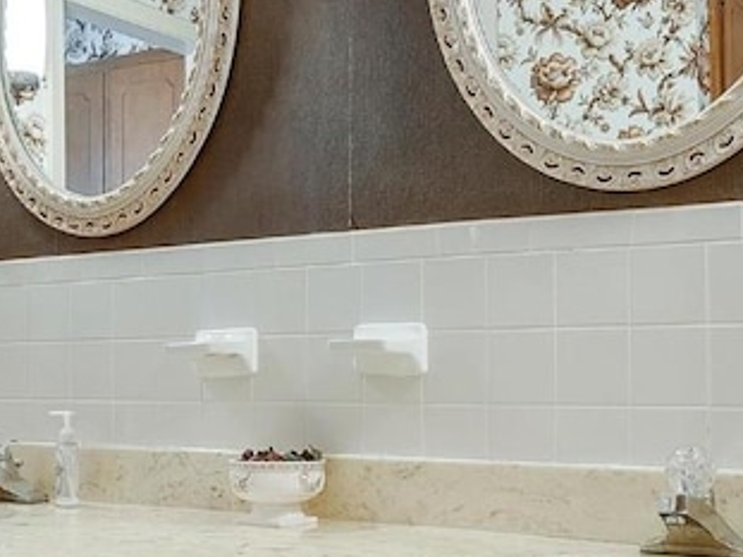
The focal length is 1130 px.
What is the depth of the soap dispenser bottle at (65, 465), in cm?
213.5
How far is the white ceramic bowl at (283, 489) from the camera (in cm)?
185.9
